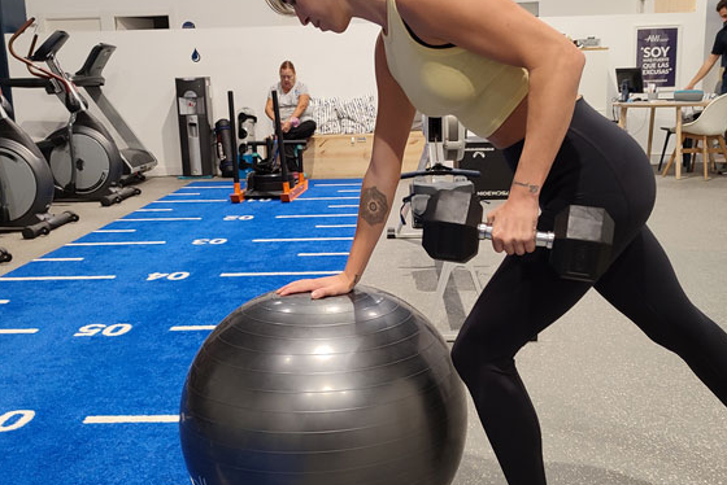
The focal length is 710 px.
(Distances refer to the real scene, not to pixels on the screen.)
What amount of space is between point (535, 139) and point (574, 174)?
0.17 m

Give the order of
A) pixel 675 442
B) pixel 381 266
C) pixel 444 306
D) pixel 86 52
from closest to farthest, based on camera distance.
1. pixel 675 442
2. pixel 444 306
3. pixel 381 266
4. pixel 86 52

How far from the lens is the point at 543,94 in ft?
3.69

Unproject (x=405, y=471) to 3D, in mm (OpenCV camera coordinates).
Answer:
(82, 442, 1390)

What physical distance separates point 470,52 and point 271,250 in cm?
348

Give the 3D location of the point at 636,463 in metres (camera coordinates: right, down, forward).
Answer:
(0.74, 0.60, 1.93)

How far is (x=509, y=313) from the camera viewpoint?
1.28 meters

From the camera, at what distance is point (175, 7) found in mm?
10279

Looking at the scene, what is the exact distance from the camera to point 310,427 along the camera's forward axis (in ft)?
4.36

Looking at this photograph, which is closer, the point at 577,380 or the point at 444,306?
the point at 577,380

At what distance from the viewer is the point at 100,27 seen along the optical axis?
403 inches

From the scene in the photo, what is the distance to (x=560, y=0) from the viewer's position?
415 inches

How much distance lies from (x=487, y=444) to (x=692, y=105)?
5.87m

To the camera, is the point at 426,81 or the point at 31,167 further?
the point at 31,167

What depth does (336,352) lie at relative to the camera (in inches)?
54.9

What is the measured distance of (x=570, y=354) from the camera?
2.72 meters

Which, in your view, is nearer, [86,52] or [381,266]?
[381,266]

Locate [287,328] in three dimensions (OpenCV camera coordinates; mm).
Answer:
(-151, 172, 1439)

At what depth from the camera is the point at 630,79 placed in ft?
24.3

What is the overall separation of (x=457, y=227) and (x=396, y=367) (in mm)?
331

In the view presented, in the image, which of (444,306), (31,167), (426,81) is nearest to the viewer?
(426,81)

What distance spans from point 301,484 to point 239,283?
8.37 ft

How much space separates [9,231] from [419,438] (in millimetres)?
4934
